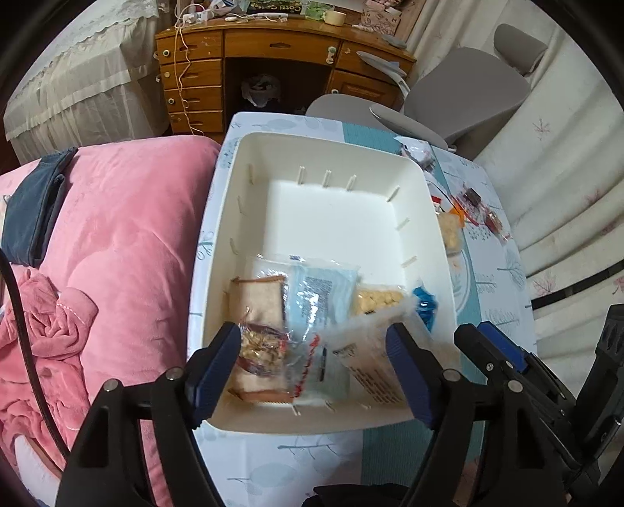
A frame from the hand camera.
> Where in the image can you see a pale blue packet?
<324, 293>
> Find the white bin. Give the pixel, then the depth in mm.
<250, 156>, 282 millimetres
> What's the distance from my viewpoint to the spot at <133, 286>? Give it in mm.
367
